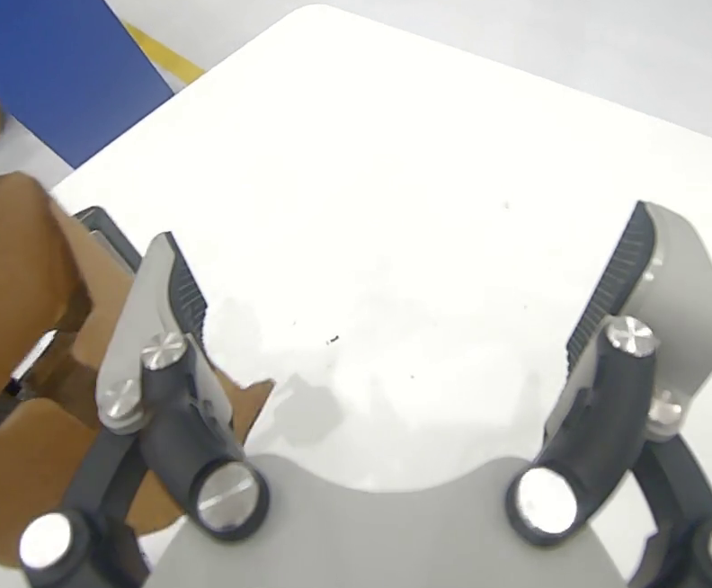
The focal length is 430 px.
Give the range difference of the surface at (x=54, y=1) relative to the surface at (x=616, y=234).
[A] 119.4 centimetres [B] 67.7 centimetres
[B] 67.7 centimetres

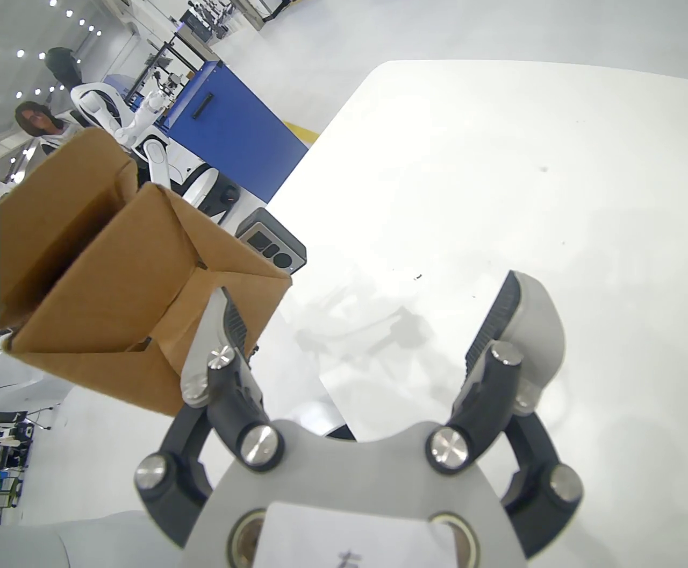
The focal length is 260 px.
Give the range difference of the surface at (x=123, y=112) relative to the surface at (x=631, y=114).
[A] 149.1 centimetres [B] 314.4 centimetres
[A] 149.1 centimetres

